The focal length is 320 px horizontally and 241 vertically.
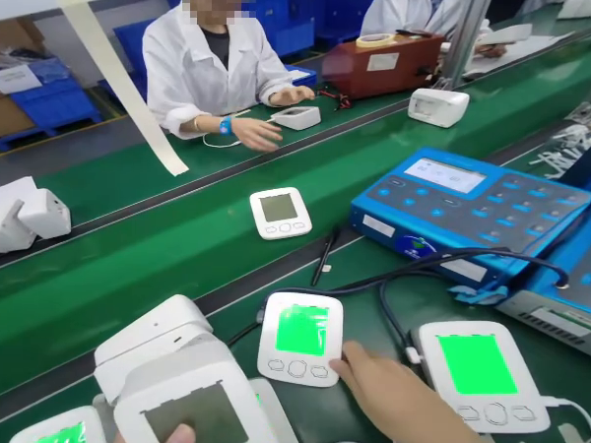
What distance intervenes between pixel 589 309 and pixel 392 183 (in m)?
0.279

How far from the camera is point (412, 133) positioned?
873 mm

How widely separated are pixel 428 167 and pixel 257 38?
78.8cm

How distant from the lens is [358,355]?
0.356 metres

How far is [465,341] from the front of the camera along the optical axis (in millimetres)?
380

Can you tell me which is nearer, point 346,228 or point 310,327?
point 310,327

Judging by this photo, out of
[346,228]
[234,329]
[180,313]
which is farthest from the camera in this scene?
[346,228]

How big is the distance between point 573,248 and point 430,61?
32.26 inches

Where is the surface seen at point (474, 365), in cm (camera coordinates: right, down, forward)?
(18.7, 20.4, 37.1)

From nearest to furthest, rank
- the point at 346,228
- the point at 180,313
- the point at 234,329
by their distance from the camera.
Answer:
the point at 180,313 < the point at 234,329 < the point at 346,228

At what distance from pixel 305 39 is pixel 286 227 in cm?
386.0

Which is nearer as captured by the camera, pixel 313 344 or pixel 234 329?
pixel 313 344

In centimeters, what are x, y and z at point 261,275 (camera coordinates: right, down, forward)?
(-5.6, 11.2, 49.9)

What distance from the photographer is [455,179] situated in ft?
1.606

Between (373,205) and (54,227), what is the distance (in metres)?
0.596

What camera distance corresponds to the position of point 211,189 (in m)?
0.698

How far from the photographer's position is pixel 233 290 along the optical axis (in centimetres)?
47.9

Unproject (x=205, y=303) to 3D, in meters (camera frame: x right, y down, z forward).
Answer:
(-0.136, 0.163, 0.464)

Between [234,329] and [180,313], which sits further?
[234,329]

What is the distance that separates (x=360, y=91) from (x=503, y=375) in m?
0.972

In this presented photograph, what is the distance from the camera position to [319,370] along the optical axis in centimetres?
37.4

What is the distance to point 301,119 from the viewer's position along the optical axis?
843 millimetres

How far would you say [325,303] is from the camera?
40.9cm
